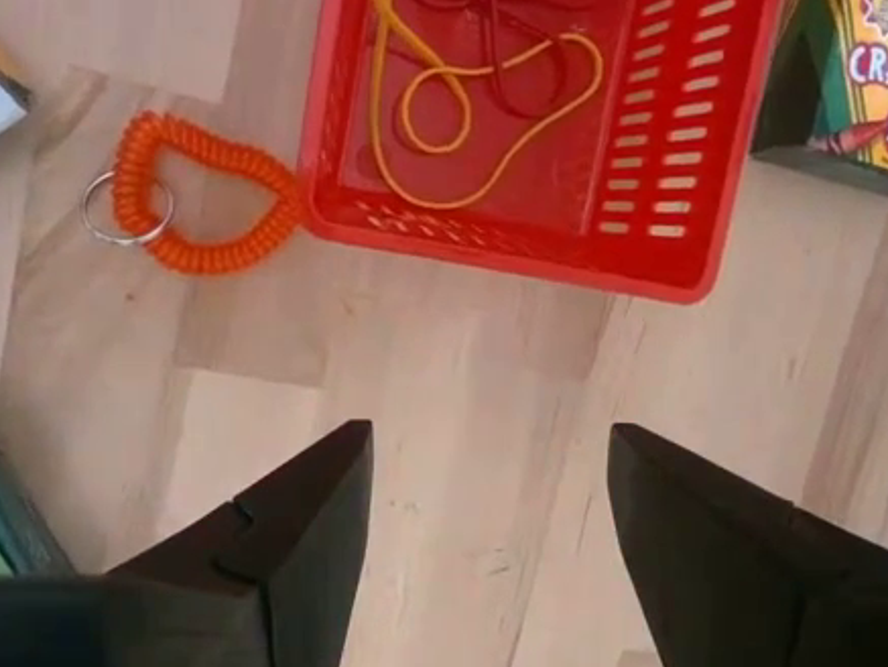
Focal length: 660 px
Gripper needs to face the orange coil at (194, 194). What's the shift across and up/down (m)? Reply in plain English. Answer: The move is 0.083 m to the left and 0.026 m up.
would 0.05 m of forward travel leave the gripper short of the orange coil at (194, 194)
Answer yes or no. Answer: Yes.
